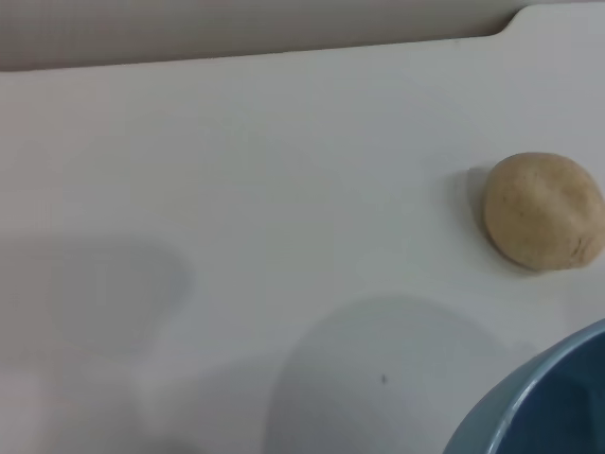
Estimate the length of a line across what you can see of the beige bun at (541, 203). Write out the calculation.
True size ≈ 6.1 cm
Edges: (541, 153), (541, 272)
Size in the image = 272 − 153 = 119 px
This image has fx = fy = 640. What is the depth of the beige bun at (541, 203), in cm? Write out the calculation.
Distance = focal length × true size ÷ size in the image = 640 × 6.1 ÷ 119 = 32.8 cm
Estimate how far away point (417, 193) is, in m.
0.344
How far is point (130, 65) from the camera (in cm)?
32.0
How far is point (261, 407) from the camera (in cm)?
26.4
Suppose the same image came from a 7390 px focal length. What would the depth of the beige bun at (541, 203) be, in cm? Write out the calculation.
Distance = focal length × true size ÷ size in the image = 7390 × 6.1 ÷ 119 = 378.8 cm
